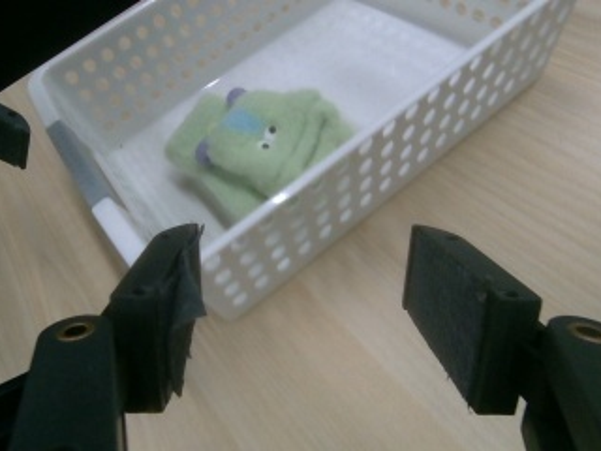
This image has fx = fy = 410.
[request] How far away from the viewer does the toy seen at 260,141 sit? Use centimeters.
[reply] approx. 24.0 centimeters
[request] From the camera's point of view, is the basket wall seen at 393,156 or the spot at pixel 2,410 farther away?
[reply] the basket wall seen at 393,156
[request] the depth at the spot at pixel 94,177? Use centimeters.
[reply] approx. 20.2 centimeters
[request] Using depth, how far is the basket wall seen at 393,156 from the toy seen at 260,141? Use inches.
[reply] approx. 3.0 inches
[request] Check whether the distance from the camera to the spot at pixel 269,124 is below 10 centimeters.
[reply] no
